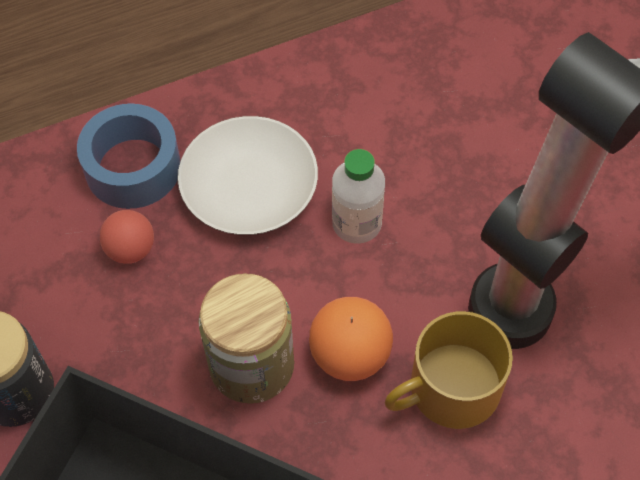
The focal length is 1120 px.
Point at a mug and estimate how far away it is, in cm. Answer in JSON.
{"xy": [458, 370], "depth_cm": 113.5}
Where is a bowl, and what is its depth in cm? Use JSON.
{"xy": [247, 175], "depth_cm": 125.1}
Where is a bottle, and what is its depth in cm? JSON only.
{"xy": [358, 198], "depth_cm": 113.6}
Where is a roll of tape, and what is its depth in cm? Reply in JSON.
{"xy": [121, 130], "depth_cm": 126.0}
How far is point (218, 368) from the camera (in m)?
1.062
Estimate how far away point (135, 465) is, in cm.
109.0
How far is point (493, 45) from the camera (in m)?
1.342
